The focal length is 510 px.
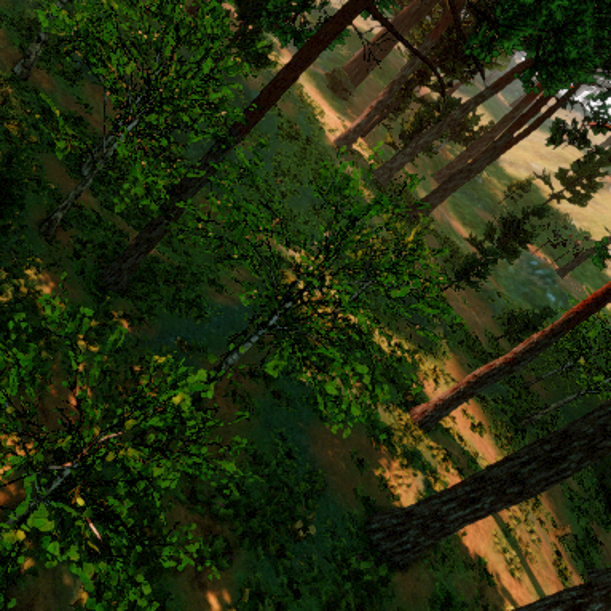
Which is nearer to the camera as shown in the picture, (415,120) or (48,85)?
(48,85)

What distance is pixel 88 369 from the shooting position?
38.9 ft

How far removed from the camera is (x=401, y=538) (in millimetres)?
13904

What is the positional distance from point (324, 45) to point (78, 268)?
8967mm

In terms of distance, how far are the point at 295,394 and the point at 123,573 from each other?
10.8 meters

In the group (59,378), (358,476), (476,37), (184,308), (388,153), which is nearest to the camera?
(476,37)

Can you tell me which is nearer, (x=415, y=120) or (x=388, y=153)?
(x=415, y=120)

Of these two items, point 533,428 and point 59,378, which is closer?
point 59,378

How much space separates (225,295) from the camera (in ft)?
62.4

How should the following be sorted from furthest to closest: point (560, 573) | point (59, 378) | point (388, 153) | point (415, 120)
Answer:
point (388, 153), point (415, 120), point (560, 573), point (59, 378)

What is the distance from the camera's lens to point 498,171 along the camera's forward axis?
185 feet

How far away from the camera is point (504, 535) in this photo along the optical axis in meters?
18.2

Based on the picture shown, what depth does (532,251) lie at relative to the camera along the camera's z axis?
47.5 m

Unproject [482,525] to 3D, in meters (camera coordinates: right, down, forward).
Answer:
(5.24, 6.66, 17.59)

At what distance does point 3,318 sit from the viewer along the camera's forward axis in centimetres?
1060

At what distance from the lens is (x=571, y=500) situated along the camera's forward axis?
24602mm

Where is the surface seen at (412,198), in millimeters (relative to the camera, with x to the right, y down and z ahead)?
(7404, -7840, 37804)

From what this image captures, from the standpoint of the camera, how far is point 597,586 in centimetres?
957

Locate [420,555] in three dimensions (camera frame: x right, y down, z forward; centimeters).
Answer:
(286, 651, 1487)

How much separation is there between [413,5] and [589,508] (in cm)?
3357

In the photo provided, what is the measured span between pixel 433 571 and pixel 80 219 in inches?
557

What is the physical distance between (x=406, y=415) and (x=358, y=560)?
6.68 m

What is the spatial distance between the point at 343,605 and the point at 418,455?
6.60m
